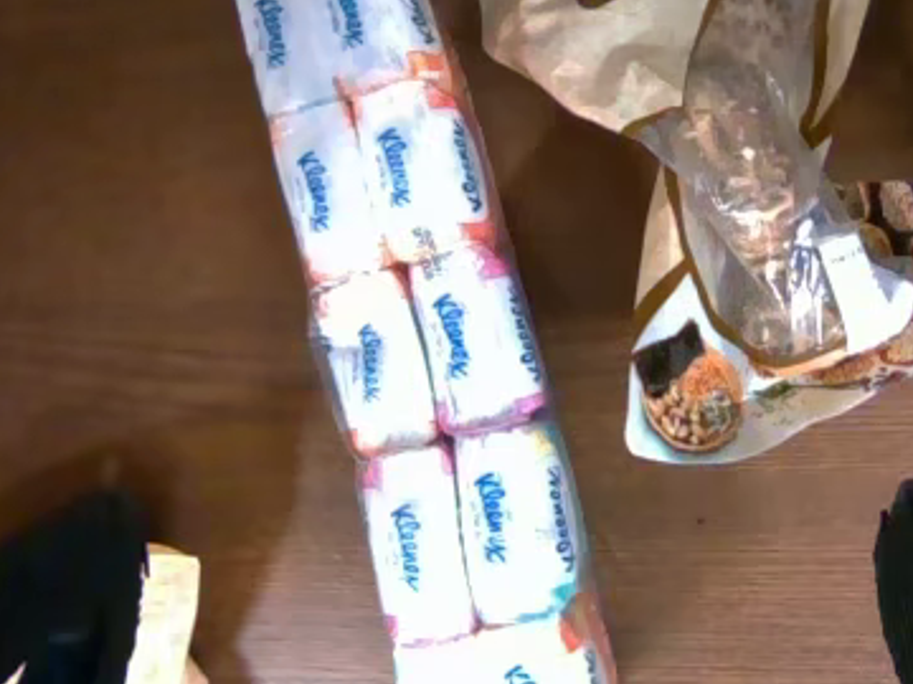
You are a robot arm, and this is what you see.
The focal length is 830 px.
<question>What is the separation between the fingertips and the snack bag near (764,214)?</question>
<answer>16 cm.</answer>
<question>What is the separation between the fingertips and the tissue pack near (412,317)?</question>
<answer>16 cm.</answer>
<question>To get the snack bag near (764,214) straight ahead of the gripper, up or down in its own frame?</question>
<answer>Down.</answer>
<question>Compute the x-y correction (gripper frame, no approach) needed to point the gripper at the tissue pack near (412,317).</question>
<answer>4 cm to the left / 6 cm down.</answer>
